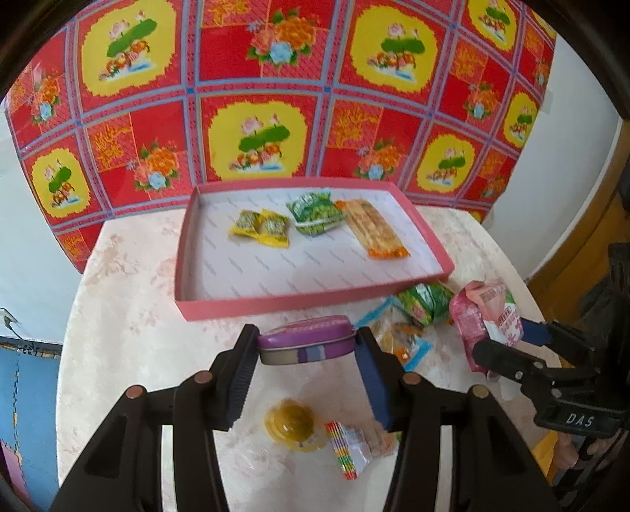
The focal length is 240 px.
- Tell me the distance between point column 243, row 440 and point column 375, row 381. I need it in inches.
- 4.7 in
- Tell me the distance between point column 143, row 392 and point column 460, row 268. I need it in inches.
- 13.6 in
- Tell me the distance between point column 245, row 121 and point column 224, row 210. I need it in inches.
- 4.4 in
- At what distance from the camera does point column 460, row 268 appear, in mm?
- 278 mm
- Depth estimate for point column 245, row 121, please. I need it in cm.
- 22.5 cm
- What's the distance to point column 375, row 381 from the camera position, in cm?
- 8.1 cm
